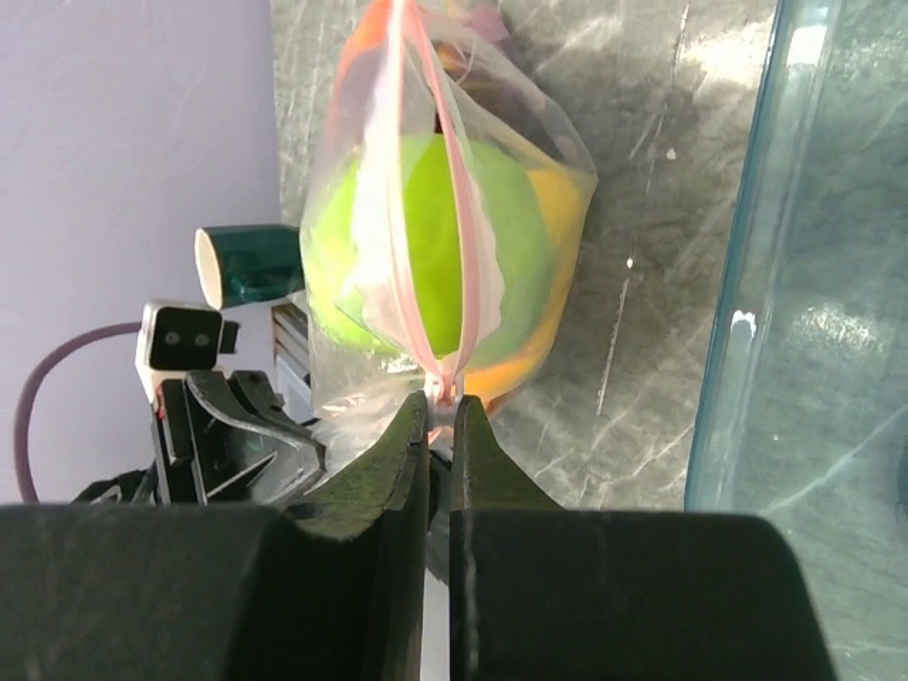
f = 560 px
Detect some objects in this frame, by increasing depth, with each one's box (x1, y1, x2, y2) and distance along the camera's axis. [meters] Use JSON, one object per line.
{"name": "clear glass dish", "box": [685, 0, 908, 681], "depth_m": 0.235}
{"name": "dark green cup", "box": [194, 224, 304, 309], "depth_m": 0.537}

